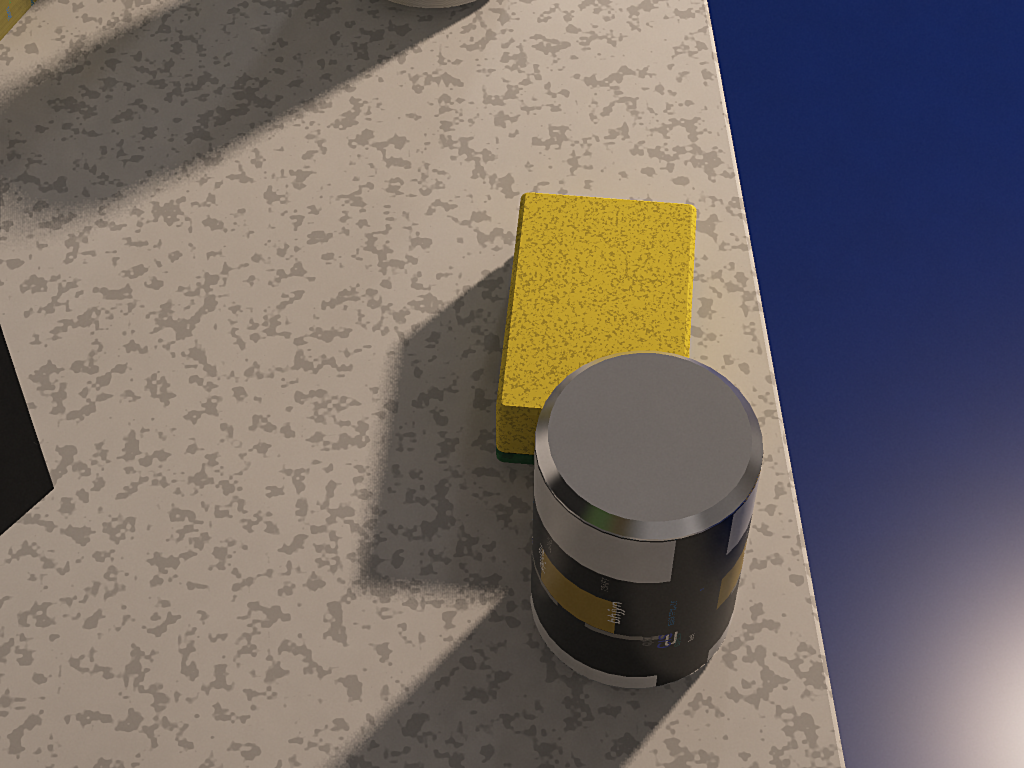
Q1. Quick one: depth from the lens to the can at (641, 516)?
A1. 63.1 cm

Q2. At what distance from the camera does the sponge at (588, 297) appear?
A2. 77.6 cm

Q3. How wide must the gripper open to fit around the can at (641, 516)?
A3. 7.1 cm

